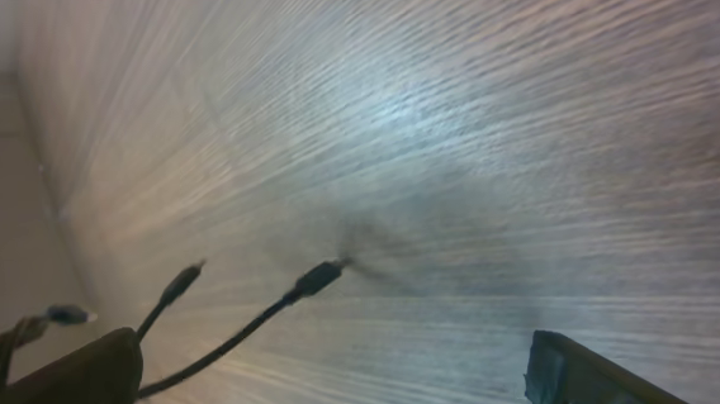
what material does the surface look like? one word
wood

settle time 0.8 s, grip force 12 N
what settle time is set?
0.8 s

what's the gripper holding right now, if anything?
nothing clearly visible

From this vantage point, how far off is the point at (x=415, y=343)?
~201 millimetres.

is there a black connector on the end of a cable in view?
yes, there is

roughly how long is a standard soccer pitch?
about 105 meters

